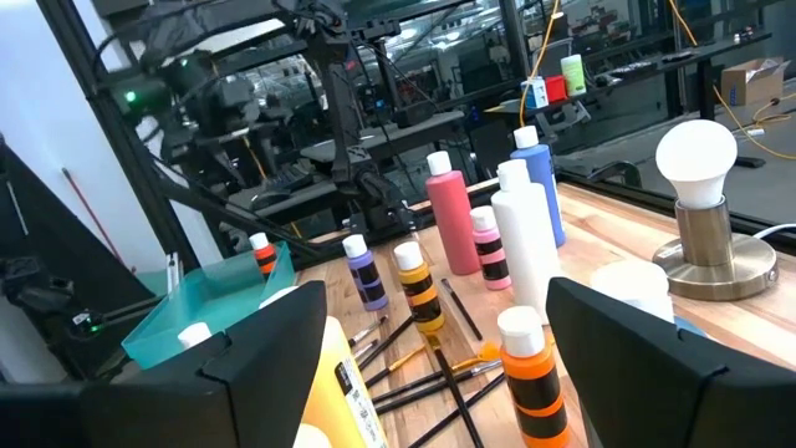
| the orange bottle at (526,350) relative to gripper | 6.3 cm right / 10.4 cm down / 10.9 cm forward |
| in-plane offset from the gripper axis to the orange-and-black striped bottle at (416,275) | 0.2 cm left / 14.0 cm down |
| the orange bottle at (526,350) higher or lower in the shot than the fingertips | lower |
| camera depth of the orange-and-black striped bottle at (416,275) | 41.8 cm |
